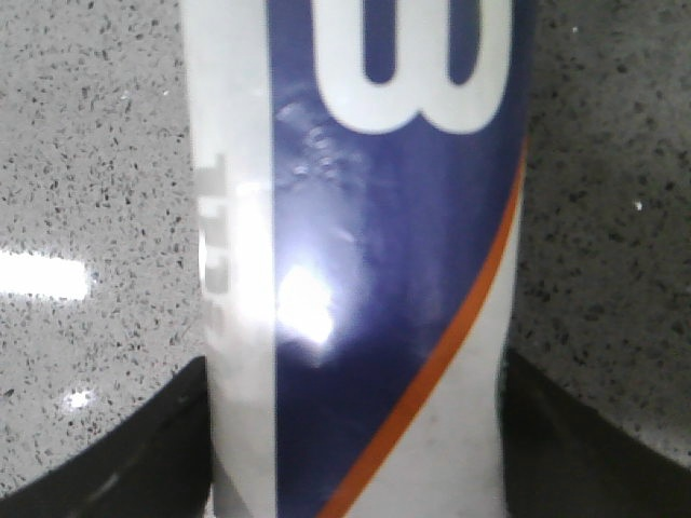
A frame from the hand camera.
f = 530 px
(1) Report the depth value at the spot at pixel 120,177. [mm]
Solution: Roughly 188 millimeters.
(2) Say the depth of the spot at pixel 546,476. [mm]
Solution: The spot at pixel 546,476 sits about 84 millimeters away.
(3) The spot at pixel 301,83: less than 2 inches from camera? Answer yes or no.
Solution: no
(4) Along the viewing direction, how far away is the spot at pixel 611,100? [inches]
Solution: It's 5.5 inches away.
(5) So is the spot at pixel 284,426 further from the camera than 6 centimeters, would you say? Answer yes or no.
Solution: yes
